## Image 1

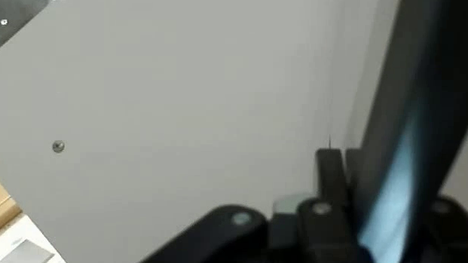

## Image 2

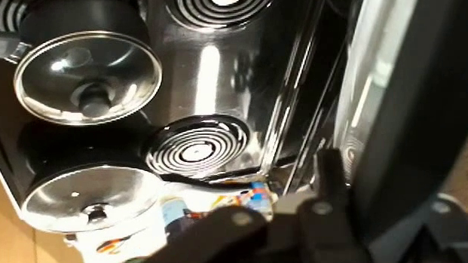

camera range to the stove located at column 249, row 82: 103.5 centimetres
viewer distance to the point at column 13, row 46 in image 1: 40.6 centimetres
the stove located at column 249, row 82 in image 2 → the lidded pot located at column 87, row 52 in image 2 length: 39.2 centimetres
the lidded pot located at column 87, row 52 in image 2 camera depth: 70.6 centimetres
